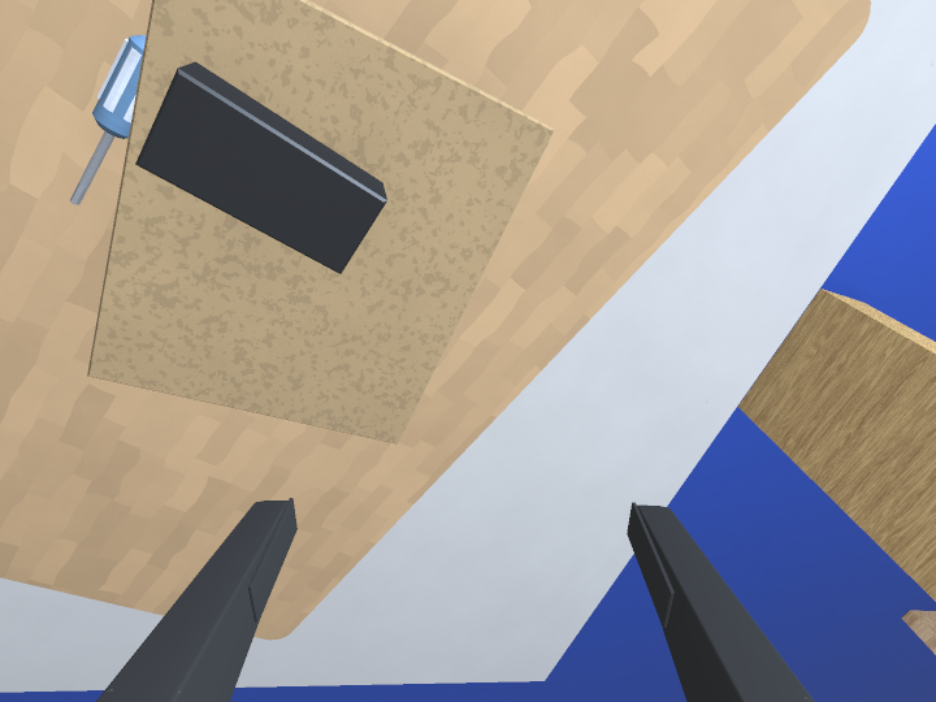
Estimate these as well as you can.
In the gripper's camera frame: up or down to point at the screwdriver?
That's a move up.
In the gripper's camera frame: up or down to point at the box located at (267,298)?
That's a move up.
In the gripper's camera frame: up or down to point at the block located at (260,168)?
That's a move up.
